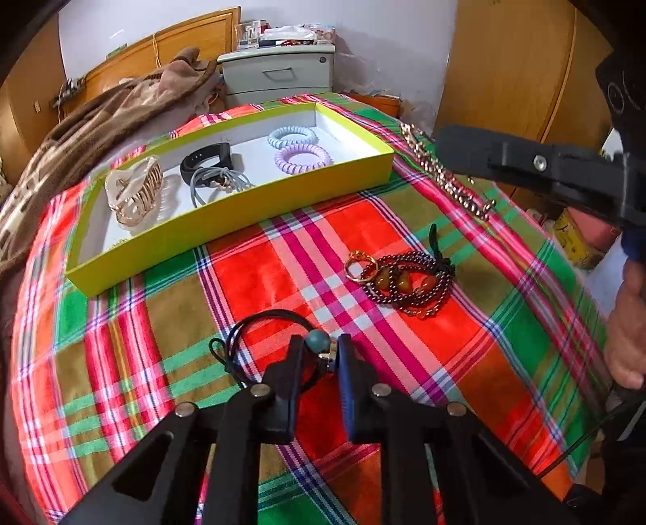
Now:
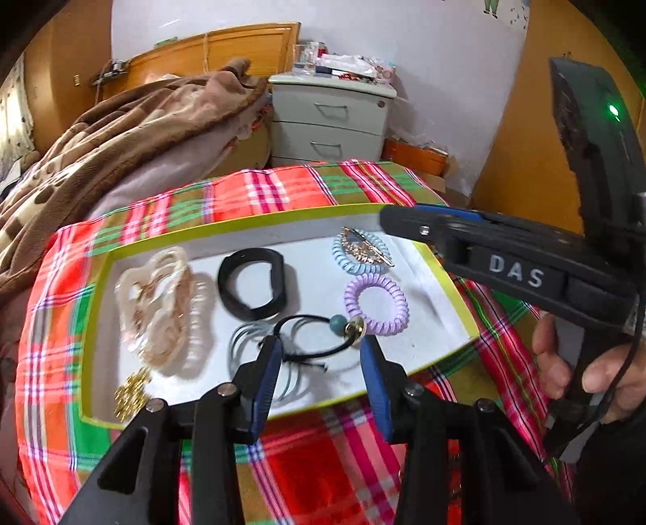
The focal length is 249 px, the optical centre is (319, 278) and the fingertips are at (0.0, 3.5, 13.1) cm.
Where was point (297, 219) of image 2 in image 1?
[239, 123]
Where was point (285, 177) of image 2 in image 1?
[233, 112]
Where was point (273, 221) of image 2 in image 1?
[221, 128]
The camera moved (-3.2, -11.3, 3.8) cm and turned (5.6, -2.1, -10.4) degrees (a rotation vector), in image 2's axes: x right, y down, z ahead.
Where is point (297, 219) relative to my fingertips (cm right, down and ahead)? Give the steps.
Match in image 1: (239, 123)
Lens distortion: too large to triangulate
Depth ≈ 21.3 cm
Right of the camera ≈ -1.9 cm
Down from the camera ≈ -5.2 cm
Offset = (right, down, depth) - fingertips = (-1.9, -5.2, 21.3) - (0.0, 3.5, 13.1) = (-1.9, -8.7, 8.2) cm
Would closing now pinch that exact spot? no
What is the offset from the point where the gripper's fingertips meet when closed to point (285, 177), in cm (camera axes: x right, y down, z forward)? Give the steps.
Match in image 1: (233, 112)
Lens distortion: too large to triangulate
Depth ≈ 28.5 cm
Right of the camera ≈ -4.1 cm
Down from the camera ≈ -12.3 cm
Offset = (right, down, depth) - fingertips = (-4.1, -12.3, 28.5) - (0.0, 3.5, 13.1) = (-4.1, -15.8, 15.4) cm
Would closing now pinch that exact spot? no
